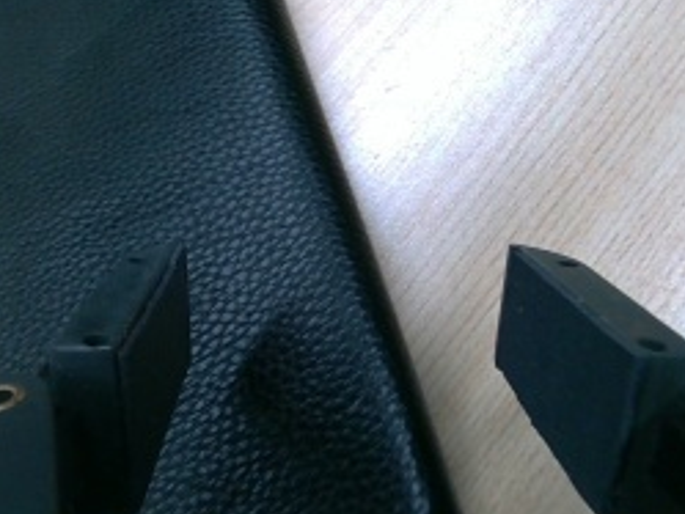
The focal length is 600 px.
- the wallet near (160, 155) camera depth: 5.4 in
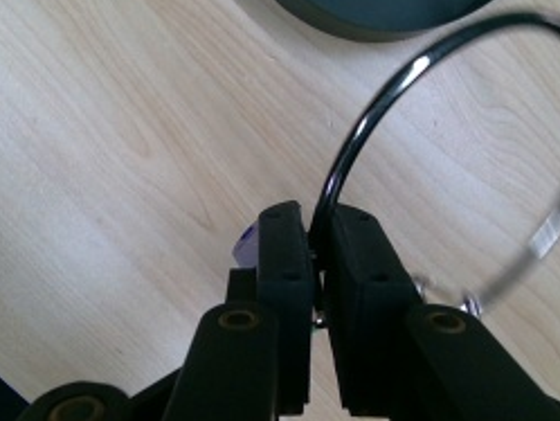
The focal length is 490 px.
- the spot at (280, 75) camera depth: 9.6 in
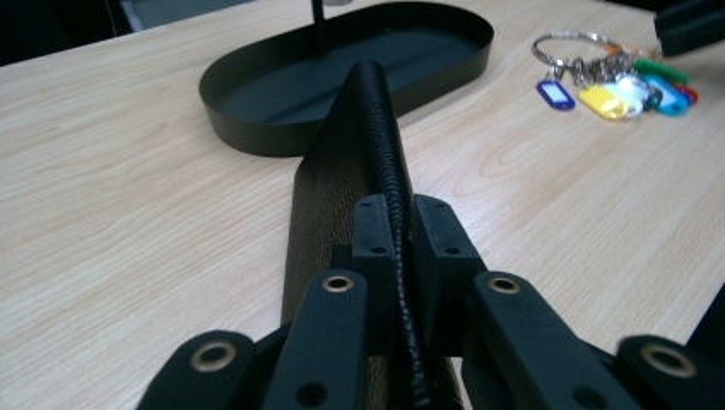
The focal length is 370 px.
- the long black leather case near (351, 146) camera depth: 6.6 in
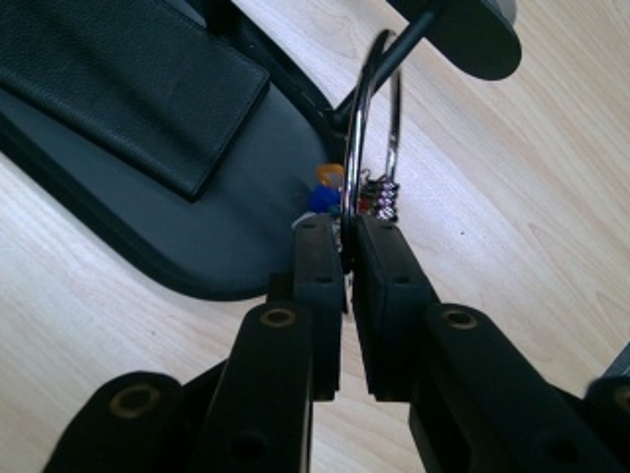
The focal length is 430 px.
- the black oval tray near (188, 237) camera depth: 11.1 in
